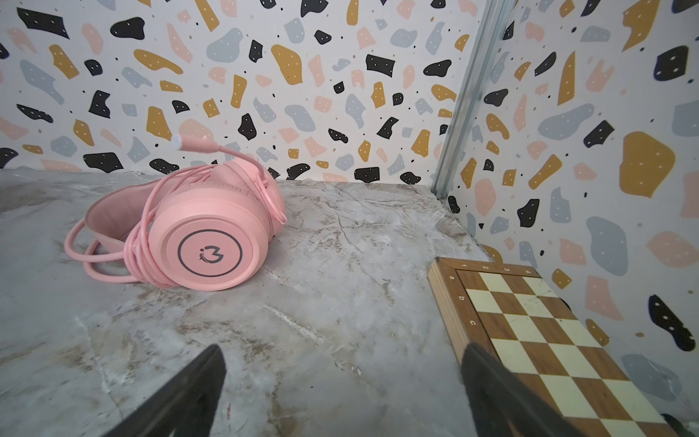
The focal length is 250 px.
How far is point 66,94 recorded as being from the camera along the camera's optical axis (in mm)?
394

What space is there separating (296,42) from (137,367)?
44.0cm

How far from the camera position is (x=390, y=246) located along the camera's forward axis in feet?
1.121

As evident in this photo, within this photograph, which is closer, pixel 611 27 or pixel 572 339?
pixel 572 339

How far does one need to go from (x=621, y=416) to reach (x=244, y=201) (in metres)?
0.322

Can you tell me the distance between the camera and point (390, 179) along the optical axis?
0.548 metres

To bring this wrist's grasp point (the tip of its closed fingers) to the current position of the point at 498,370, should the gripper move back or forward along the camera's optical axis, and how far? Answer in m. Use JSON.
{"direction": "back", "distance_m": 0.018}

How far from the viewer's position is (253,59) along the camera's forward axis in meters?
0.406

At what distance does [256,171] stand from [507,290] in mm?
289

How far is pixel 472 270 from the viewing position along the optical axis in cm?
27.4

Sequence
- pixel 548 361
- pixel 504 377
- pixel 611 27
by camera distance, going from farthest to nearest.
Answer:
pixel 611 27 > pixel 548 361 > pixel 504 377

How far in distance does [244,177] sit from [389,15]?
35.2 centimetres

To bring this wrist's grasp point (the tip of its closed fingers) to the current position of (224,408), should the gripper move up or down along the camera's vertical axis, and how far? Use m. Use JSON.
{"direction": "down", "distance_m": 0.077}

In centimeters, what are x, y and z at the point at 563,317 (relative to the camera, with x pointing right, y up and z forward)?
(21.0, -9.1, 23.5)

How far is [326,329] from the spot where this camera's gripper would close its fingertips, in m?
0.146

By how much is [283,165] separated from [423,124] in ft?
0.970

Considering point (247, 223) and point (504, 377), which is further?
point (247, 223)

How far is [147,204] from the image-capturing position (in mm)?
214

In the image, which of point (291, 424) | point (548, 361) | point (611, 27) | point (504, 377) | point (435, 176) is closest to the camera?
point (504, 377)

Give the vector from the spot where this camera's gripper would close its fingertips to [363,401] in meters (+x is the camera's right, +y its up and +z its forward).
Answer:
(0.016, -0.082, 0.092)

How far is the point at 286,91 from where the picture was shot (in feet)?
1.430

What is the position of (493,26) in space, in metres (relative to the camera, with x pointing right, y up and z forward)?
(0.250, 0.297, 0.409)

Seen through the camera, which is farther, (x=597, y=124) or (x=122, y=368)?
(x=597, y=124)

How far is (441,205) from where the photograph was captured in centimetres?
45.7

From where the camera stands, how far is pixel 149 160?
0.461 metres

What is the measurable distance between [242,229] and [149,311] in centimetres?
11.5

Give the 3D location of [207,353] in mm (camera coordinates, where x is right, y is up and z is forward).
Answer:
(-48, -45, 85)
